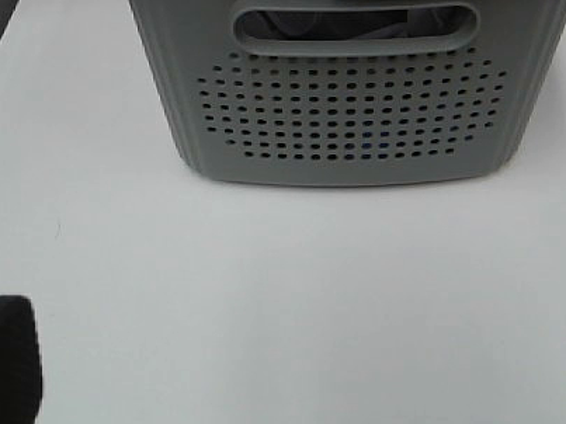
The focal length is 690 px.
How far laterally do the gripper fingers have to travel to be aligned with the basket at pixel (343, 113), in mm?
right by 22 millimetres
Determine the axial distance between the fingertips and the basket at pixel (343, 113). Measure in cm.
27.1 centimetres
